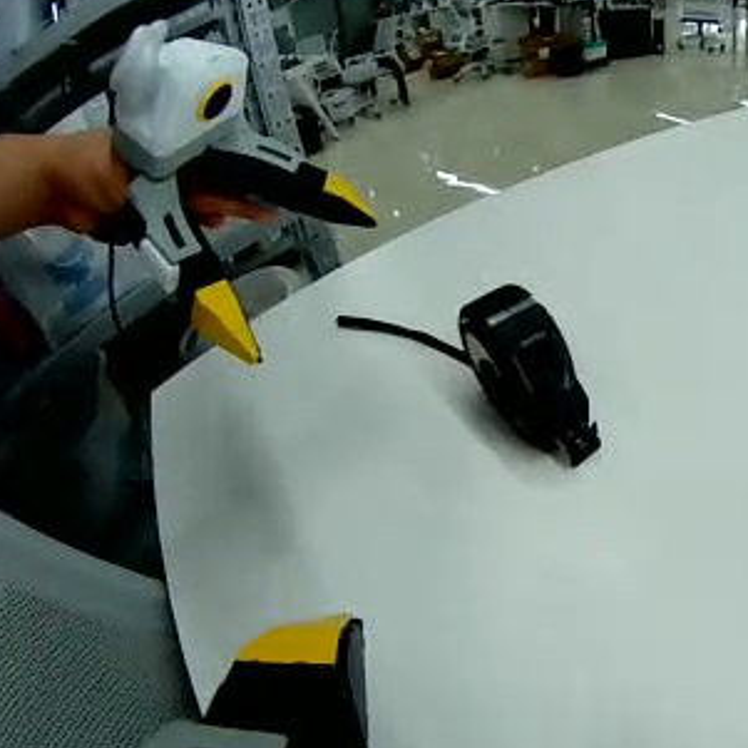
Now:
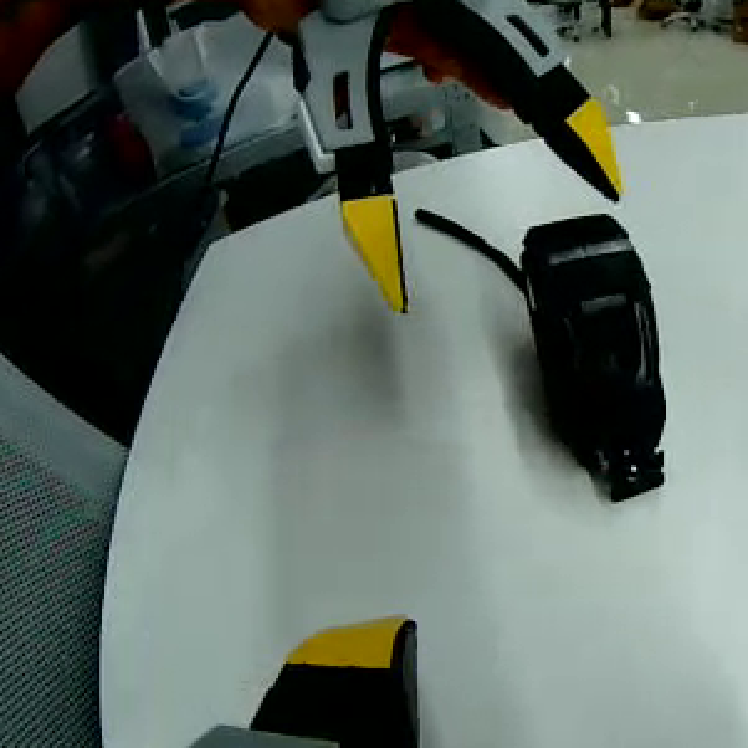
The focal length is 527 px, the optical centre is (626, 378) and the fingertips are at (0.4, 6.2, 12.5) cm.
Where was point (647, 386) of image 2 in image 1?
[570, 386]
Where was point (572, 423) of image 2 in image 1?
[531, 427]
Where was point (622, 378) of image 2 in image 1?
[555, 385]
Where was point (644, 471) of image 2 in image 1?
[587, 440]
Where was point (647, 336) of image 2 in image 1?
[563, 353]
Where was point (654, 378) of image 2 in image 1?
[574, 380]
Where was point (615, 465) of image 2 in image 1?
[567, 443]
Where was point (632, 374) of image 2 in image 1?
[561, 381]
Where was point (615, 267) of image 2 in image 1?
[532, 315]
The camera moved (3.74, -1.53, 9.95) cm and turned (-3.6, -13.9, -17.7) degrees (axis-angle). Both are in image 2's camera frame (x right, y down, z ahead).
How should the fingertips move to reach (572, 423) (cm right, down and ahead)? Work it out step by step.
Same point in image 1: (531, 427)
Lens distortion: small
Without the rotation = (531, 427) rotated by (3.6, 13.9, 17.7) degrees = (653, 382)
Shift in x = 653 - 572 = 81 px
Pixels from centre = 653 - 626 = 27 px
Depth = (focal length * move right - pixels from centre * move ahead) / shift = (527 * 3.74 - 27 * 9.95) / 81 = (1970.98 - 268.65) / 81 = 1702.33 / 81 = 21.0 cm
Right of the camera = (x - centre x) * depth / focal length = (572 - 626) * 21.0 / 527 = -2.2 cm
Down from the camera = (y - centre y) * depth / focal length = (423 - 378) * 21.0 / 527 = 1.8 cm
Offset = (right, down, depth) - fingertips = (-2.2, 1.8, 21.0) - (0.4, 6.2, 12.5) = (-2.6, -4.4, 8.5) cm
Would closing now pinch that exact spot? no
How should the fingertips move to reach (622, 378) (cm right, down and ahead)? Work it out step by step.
Same point in image 1: (555, 385)
Lens distortion: small
Without the rotation = (555, 385) rotated by (3.6, 13.9, 17.7) degrees = (688, 350)
Shift in x = 688 - 622 = 66 px
Pixels from centre = 688 - 626 = 62 px
Depth = (focal length * move right - pixels from centre * move ahead) / shift = (527 * 3.74 - 62 * 9.95) / 66 = (1970.98 - 616.9) / 66 = 1354.08 / 66 = 20.5 cm
Right of the camera = (x - centre x) * depth / focal length = (622 - 626) * 20.5 / 527 = -0.2 cm
Down from the camera = (y - centre y) * depth / focal length = (378 - 378) * 20.5 / 527 = 0.0 cm
Offset = (right, down, depth) - fingertips = (-0.2, 0.0, 20.5) - (0.4, 6.2, 12.5) = (-0.6, -6.2, 8.0) cm
Would closing now pinch that exact spot? no
